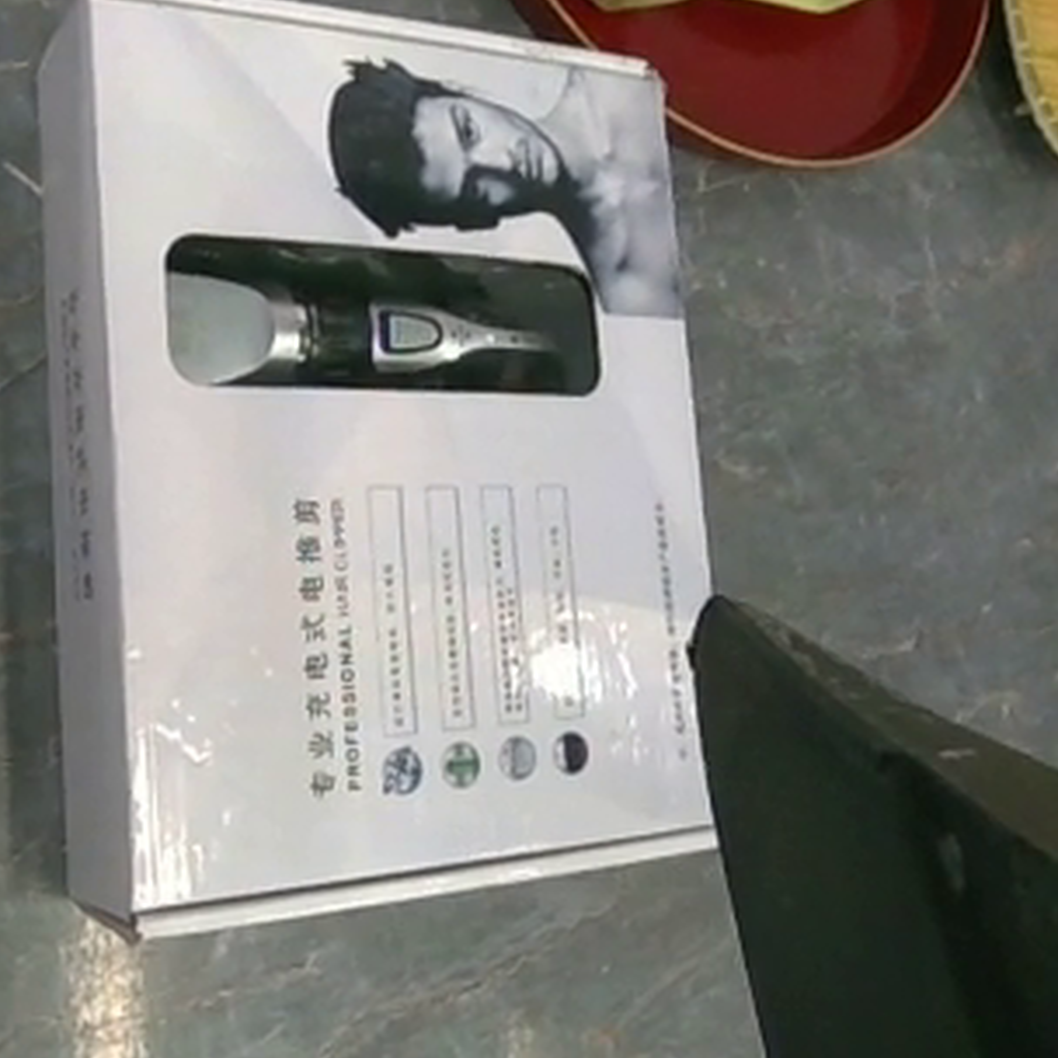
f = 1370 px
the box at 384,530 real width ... 22 centimetres.
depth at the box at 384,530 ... 41 centimetres.
